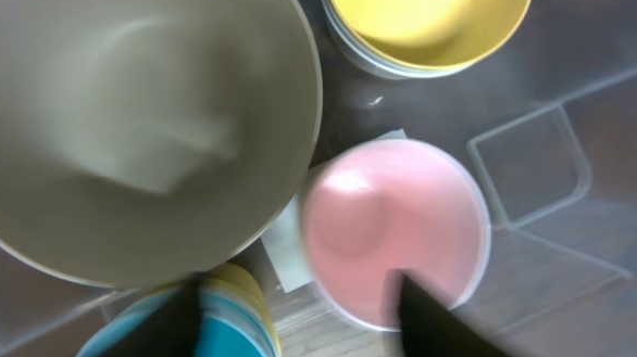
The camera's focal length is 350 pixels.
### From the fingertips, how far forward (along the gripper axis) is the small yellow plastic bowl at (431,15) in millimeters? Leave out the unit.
187

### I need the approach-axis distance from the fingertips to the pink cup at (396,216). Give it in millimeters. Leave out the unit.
130

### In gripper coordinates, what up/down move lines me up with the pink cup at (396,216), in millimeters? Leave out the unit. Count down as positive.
67

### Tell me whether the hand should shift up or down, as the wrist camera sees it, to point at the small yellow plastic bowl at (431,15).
up

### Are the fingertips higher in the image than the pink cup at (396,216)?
no

